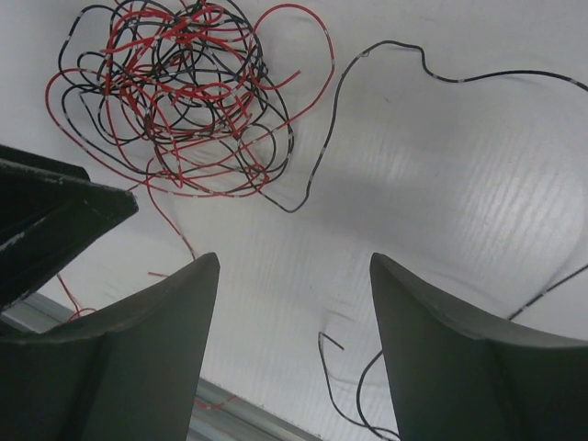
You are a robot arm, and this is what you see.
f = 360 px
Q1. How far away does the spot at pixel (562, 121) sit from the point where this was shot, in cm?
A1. The distance between the lens and the spot at pixel (562, 121) is 18.2 centimeters.

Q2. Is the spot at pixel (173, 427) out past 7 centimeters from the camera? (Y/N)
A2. Y

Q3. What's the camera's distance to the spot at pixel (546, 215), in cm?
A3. In camera coordinates, the spot at pixel (546, 215) has a depth of 19.0 centimeters.

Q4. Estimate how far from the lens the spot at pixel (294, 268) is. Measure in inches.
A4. The camera is separated from the spot at pixel (294, 268) by 9.4 inches.

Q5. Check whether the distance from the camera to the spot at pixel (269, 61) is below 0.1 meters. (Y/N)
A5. N

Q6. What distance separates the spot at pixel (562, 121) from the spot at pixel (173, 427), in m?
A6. The direct distance between the spot at pixel (562, 121) and the spot at pixel (173, 427) works out to 0.217 meters.

